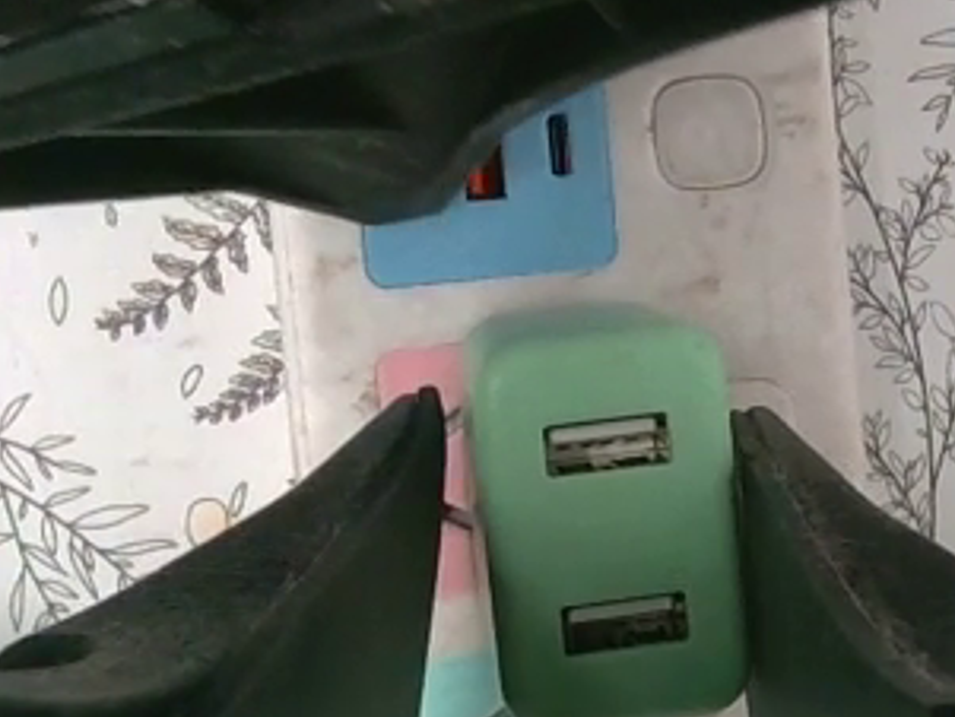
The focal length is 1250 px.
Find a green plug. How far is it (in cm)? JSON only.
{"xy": [598, 531], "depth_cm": 12.2}
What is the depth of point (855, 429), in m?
0.17
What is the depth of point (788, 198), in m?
0.17
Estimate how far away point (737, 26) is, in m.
0.08
